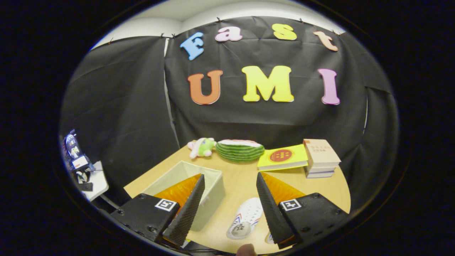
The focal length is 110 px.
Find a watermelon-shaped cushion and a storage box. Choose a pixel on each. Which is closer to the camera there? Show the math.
Watermelon-shaped cushion: at (239, 150), depth: about 61.0 cm
Storage box: at (185, 170), depth: about 43.0 cm
Compare the depths: 43.0 < 61.0
Closer: storage box
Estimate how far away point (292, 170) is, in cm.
52.9
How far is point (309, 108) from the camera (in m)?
0.656
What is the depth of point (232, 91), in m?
0.783
